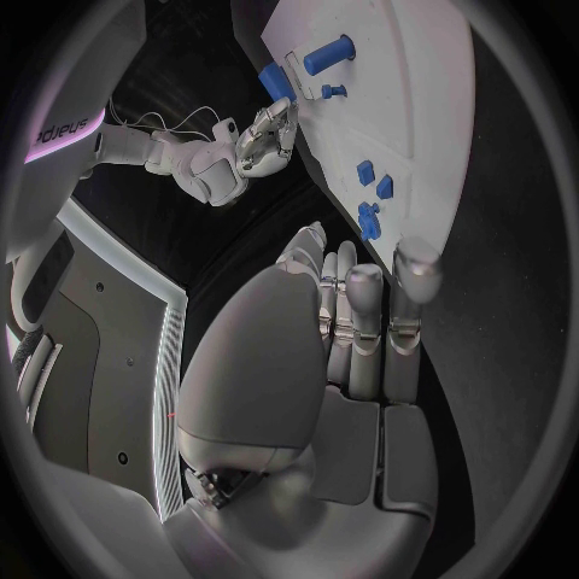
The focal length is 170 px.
Prompt: Is point column 268, row 189 or point column 403, row 233 the nearer one?
Response: point column 403, row 233

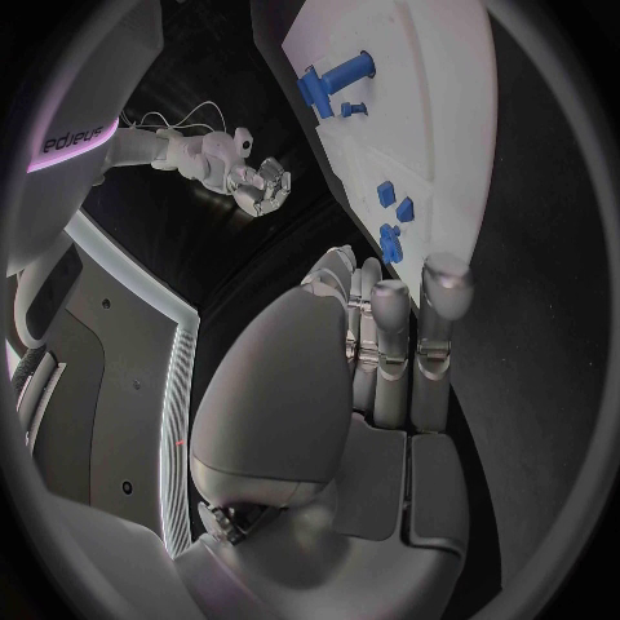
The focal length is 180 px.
Prompt: Is point column 280, row 280 or point column 242, row 252 the nearer one?
Response: point column 280, row 280

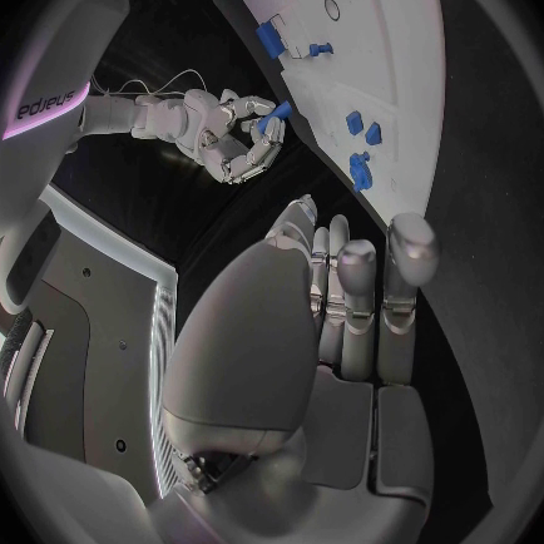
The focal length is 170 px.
Prompt: Is point column 186, row 235 or point column 357, row 158 the nearer one?
Response: point column 357, row 158

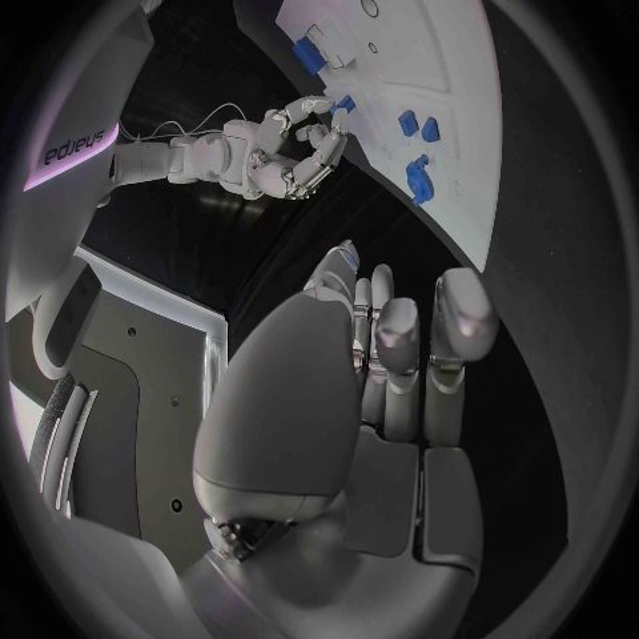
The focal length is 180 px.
Prompt: Is point column 358, row 125 or point column 254, row 272 the nearer one?
Response: point column 358, row 125

